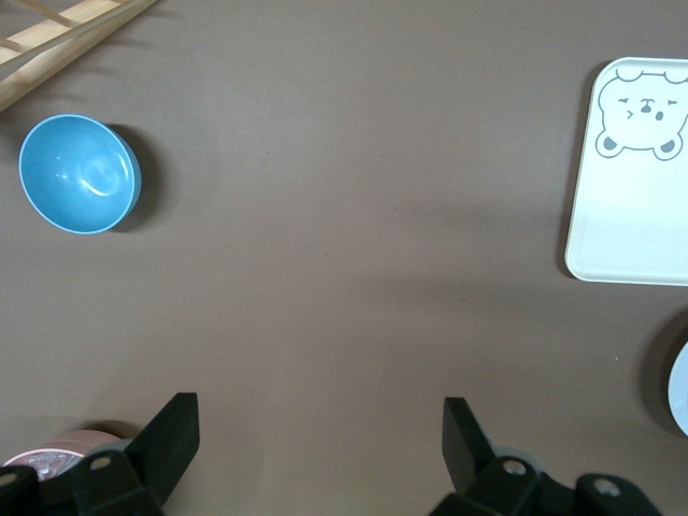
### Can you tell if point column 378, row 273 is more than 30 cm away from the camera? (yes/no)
Yes

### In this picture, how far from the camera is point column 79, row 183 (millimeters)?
513 mm

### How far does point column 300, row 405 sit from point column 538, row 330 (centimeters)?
34.4 cm

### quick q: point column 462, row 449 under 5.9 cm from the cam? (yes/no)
No

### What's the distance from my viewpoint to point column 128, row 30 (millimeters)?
490 mm

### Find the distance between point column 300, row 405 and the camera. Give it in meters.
0.590 m

